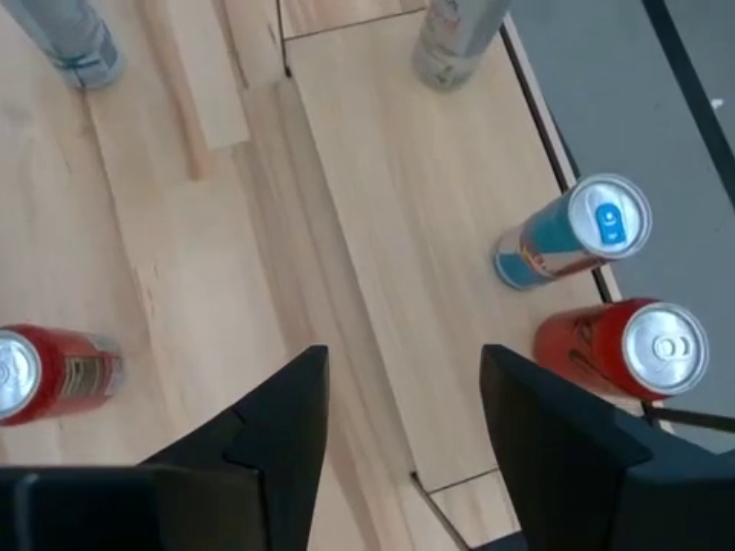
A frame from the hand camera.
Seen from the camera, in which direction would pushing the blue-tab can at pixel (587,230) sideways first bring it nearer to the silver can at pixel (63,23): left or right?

Left

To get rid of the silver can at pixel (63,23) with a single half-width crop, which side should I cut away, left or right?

Left

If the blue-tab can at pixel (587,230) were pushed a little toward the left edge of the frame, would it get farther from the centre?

No

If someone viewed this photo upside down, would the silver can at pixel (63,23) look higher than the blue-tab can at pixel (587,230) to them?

No

